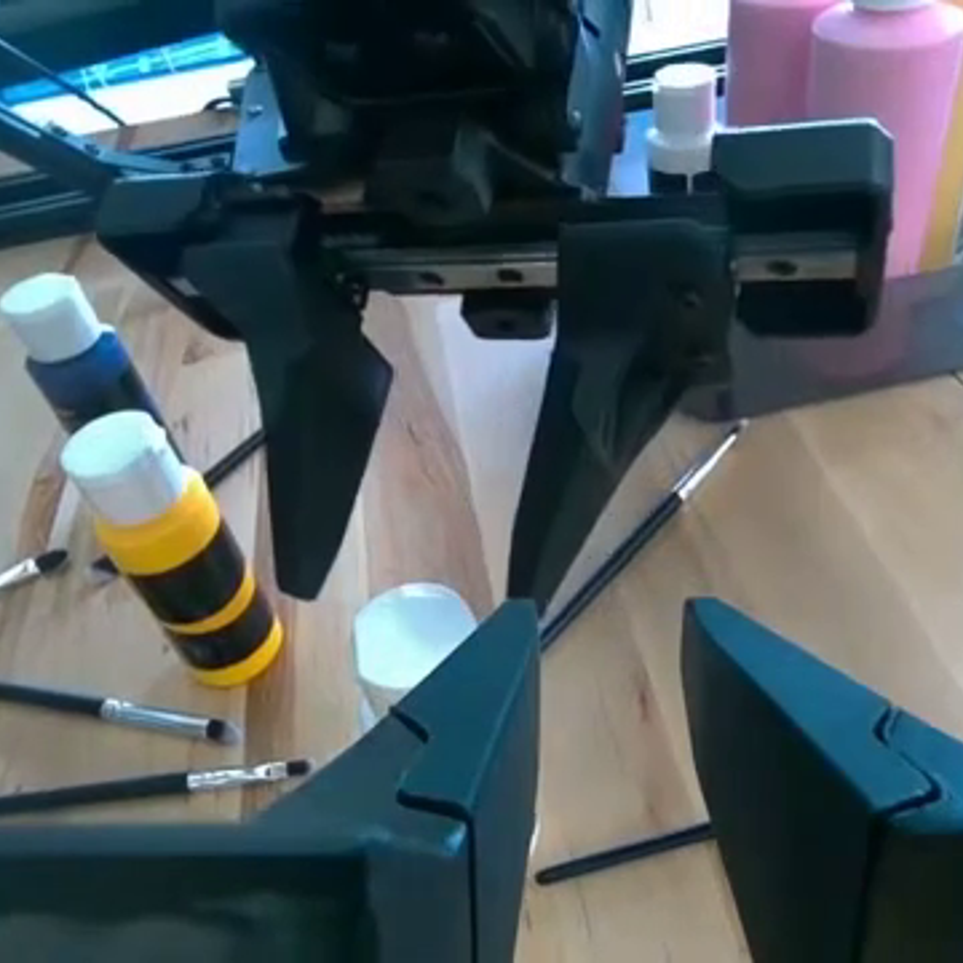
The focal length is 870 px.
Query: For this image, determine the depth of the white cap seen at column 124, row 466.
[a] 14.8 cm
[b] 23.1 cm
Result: b
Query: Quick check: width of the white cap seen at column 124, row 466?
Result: 2.6 cm.
